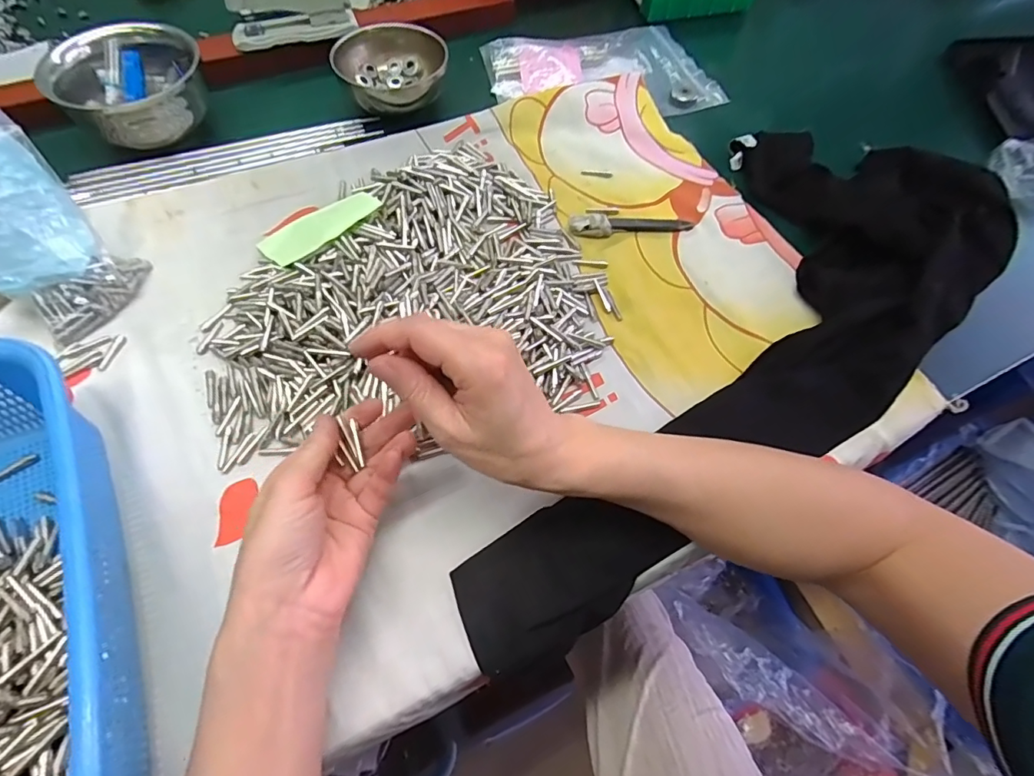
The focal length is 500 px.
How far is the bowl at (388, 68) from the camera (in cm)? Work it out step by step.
Edge pixels: (329, 60), (448, 60)
Physical span ~ 11.7 cm
Span in the image = 448 - 329 = 119 px
Depth = focal length * physical span / span in the image = 500 * 11.7 / 119 = 49.2 cm
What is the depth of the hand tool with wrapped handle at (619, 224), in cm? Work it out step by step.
Edge pixels: (568, 225), (694, 225)
Physical span ~ 10.8 cm
Span in the image = 694 - 568 = 126 px
Depth = focal length * physical span / span in the image = 500 * 10.8 / 126 = 42.9 cm
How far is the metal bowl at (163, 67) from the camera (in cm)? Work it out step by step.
Edge pixels: (35, 83), (205, 84)
Physical span ~ 15.6 cm
Span in the image = sqrt((205 - 35)**2 + (84 - 83)**2) = 170 px
Depth = focal length * physical span / span in the image = 500 * 15.6 / 170 = 45.9 cm
